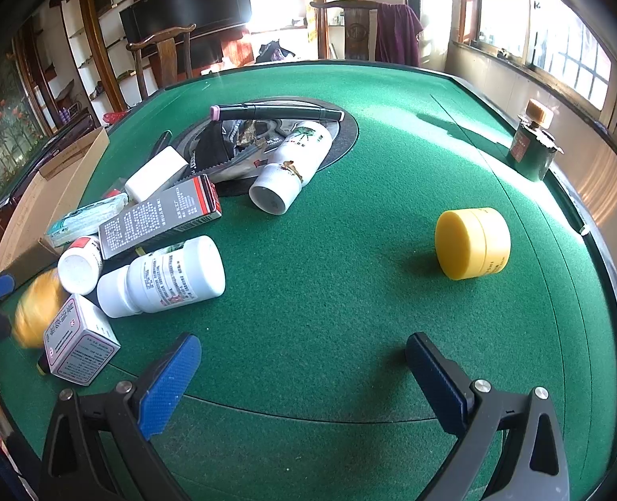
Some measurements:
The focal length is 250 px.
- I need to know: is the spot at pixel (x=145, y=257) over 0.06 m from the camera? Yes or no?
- Yes.
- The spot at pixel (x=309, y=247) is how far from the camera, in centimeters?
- 15.5 cm.
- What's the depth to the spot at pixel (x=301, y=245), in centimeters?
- 15.6 cm.
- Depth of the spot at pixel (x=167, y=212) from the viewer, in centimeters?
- 14.4 cm.
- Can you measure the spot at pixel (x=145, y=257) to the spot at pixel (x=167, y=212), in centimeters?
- 3.8 cm.
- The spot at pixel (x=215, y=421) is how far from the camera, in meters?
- 0.095 m.
